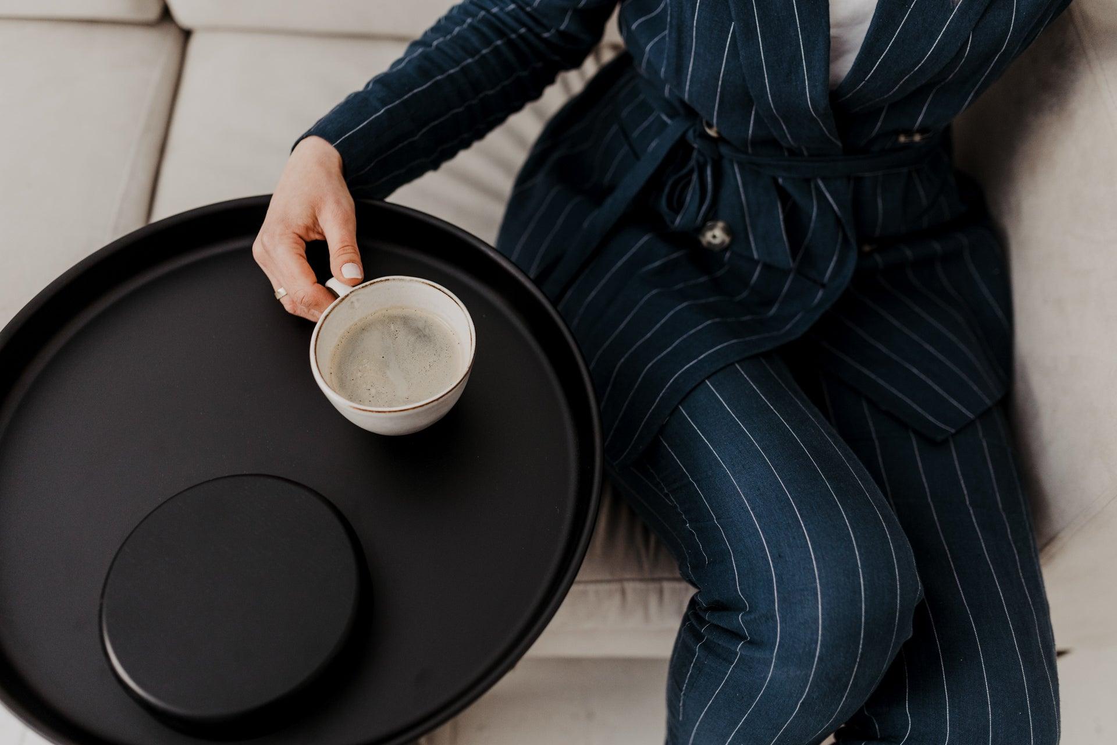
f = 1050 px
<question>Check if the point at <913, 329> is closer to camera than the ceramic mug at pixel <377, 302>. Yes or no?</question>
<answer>no</answer>
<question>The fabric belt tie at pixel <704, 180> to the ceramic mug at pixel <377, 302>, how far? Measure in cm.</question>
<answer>Roughly 27 cm.</answer>
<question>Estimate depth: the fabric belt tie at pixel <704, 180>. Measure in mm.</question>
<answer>Close to 742 mm.</answer>
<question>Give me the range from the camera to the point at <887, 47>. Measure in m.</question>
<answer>0.63 m.</answer>
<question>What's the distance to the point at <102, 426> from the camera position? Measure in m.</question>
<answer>Maybe 0.61 m.</answer>
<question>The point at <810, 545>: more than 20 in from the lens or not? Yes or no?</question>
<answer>yes</answer>
